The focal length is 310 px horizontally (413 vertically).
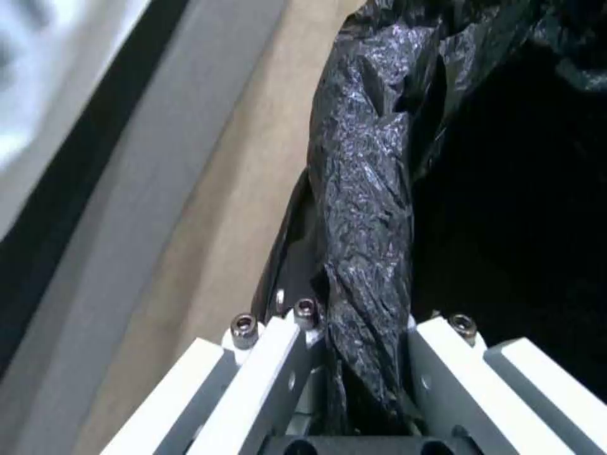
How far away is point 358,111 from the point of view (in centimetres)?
11.7

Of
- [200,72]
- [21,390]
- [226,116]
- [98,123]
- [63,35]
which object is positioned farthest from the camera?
[226,116]

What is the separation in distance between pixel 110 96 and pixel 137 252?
8.32 inches

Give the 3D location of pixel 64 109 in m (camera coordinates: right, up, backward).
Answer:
(-0.172, 0.064, -0.219)

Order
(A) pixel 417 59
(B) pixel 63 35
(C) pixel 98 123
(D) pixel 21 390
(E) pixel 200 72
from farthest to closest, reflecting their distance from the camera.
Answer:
(E) pixel 200 72 > (D) pixel 21 390 > (C) pixel 98 123 > (B) pixel 63 35 > (A) pixel 417 59

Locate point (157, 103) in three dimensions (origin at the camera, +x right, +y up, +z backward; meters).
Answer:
(-0.196, 0.126, -0.408)

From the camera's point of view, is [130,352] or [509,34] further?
[130,352]

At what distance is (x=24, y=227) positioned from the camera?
224 mm

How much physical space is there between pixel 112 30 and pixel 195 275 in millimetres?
302

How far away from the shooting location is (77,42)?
213mm

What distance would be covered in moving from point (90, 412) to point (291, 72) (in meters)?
0.55

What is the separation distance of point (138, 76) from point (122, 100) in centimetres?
3.8

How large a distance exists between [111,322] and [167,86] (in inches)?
10.22

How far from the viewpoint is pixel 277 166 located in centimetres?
54.6

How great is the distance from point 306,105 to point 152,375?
431mm

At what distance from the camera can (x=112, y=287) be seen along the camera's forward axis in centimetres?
41.6

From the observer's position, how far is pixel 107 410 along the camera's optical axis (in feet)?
1.41

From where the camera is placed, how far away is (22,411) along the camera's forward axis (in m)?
0.34

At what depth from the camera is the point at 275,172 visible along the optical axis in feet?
1.78

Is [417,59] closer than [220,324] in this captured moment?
Yes

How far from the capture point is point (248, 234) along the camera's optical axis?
502mm

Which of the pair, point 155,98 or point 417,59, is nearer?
point 417,59

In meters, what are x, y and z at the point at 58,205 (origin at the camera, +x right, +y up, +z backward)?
(-0.207, 0.015, -0.257)
